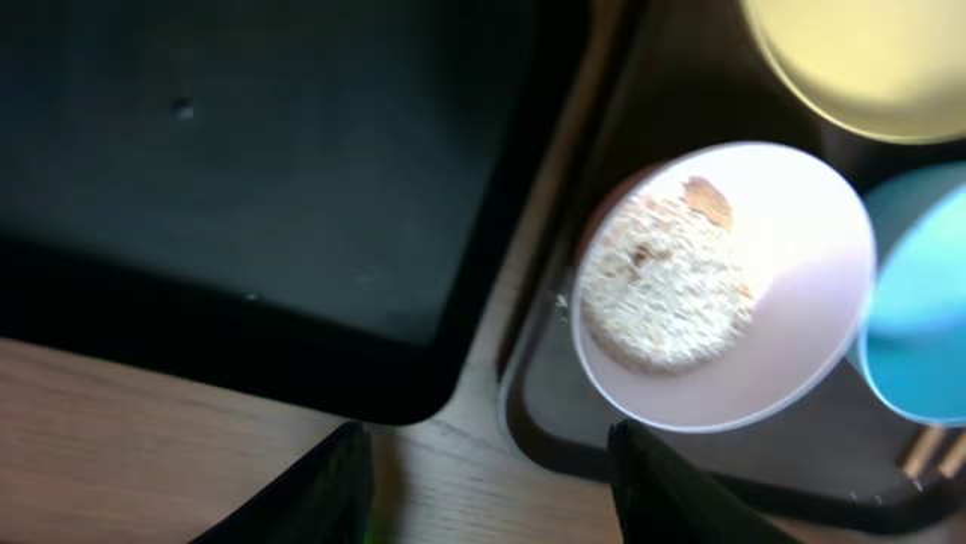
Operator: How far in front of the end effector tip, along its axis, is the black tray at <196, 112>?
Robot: About 13 centimeters.
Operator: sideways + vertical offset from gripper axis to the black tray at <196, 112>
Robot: The gripper should go 11 centimeters to the left and 4 centimeters up.
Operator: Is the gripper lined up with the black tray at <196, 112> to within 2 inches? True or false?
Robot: False
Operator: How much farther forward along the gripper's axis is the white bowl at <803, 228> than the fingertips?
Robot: Something like 13 centimeters.
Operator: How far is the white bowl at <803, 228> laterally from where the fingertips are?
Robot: Around 14 centimeters to the right.
